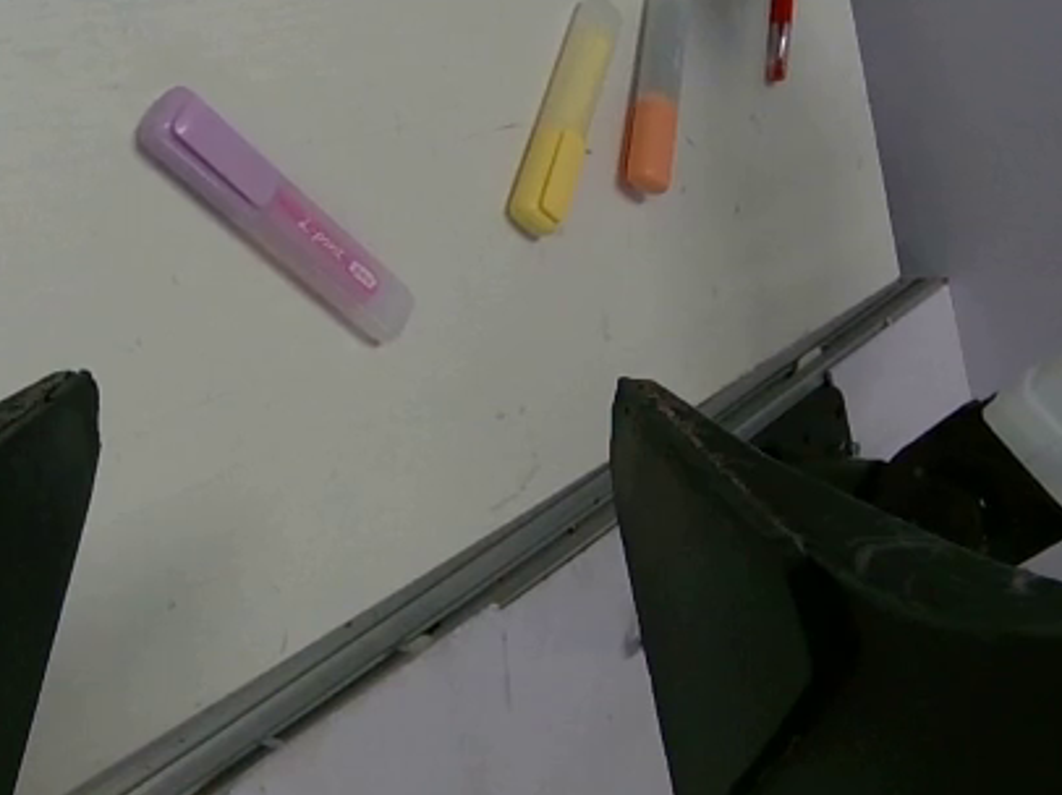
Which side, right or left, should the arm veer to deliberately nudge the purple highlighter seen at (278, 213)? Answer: Left
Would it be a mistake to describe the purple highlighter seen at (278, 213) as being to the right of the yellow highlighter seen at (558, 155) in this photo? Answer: Yes
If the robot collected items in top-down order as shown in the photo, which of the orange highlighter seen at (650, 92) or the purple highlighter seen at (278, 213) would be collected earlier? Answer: The orange highlighter
